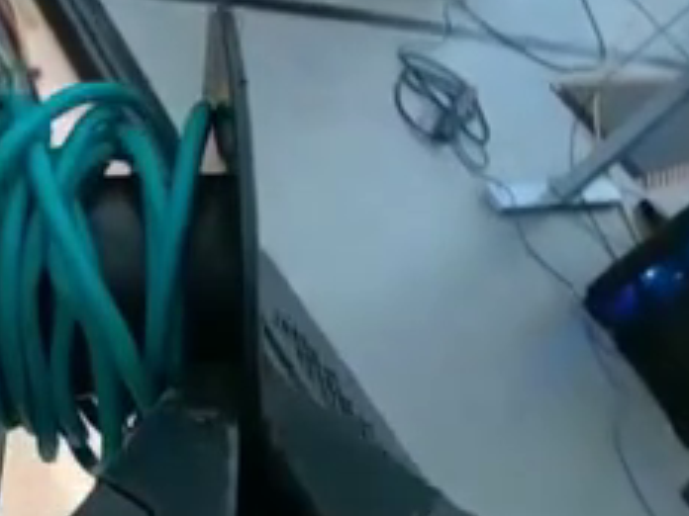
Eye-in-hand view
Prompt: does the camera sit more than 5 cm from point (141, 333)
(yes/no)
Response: Yes.

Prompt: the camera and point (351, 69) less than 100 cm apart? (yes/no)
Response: No.

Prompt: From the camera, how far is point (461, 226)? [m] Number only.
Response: 2.441

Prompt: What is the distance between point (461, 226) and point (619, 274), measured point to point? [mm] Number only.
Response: 430

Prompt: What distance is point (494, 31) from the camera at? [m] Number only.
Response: 3.479

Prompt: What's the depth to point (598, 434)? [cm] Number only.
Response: 222.8

